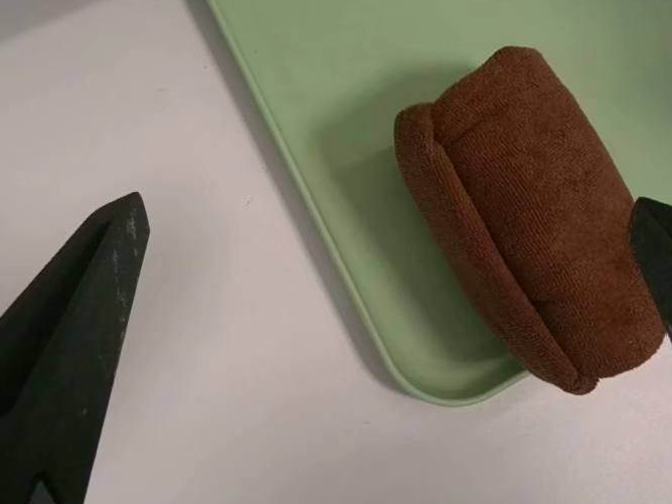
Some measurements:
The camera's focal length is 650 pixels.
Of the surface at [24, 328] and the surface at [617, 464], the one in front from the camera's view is the surface at [24, 328].
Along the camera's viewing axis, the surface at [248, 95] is 28.4 cm out.
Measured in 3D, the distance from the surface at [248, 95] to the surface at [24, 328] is 21.3 cm.
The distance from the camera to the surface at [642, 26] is 31.1 cm.
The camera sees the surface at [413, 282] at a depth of 28.6 cm.
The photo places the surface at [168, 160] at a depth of 27.7 cm.
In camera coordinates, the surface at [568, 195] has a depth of 23.2 cm.
